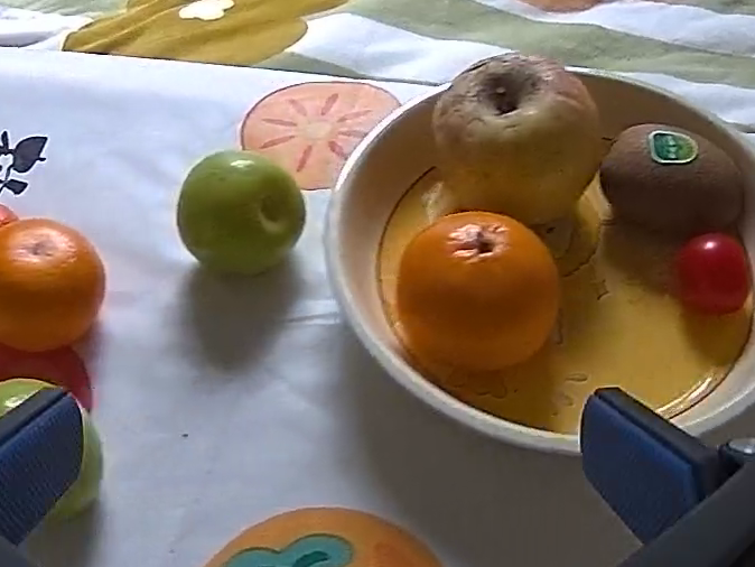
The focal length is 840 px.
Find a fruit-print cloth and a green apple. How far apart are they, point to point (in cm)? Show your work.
Fruit-print cloth: at (279, 484), depth ≈ 29.4 cm
Green apple: at (242, 212), depth ≈ 33.5 cm
Gap across the image ≈ 10.1 cm
Depth gap = 33.5 − 29.4 = 4.1 cm
Total distance = √(gap across the image² + depth gap²) = √(10.1² + 4.1²) = 10.9 cm
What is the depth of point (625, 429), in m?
0.12
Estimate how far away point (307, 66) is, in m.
0.72
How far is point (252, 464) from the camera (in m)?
0.30
